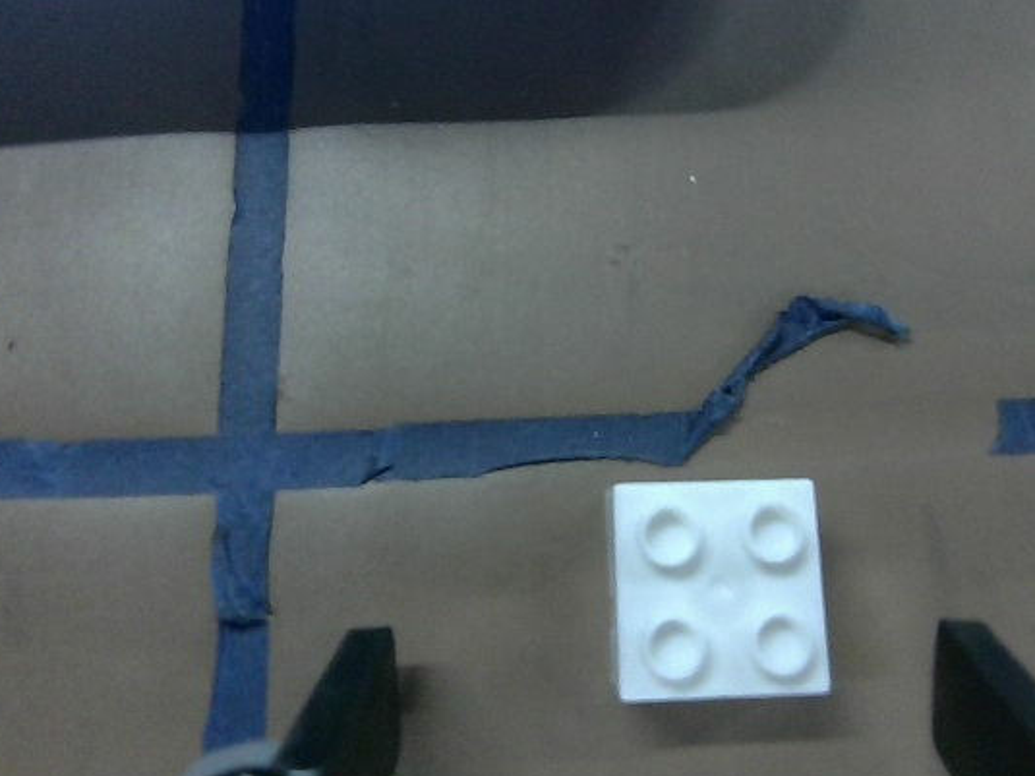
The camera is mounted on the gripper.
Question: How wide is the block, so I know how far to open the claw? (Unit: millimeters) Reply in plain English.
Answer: About 32 mm across.

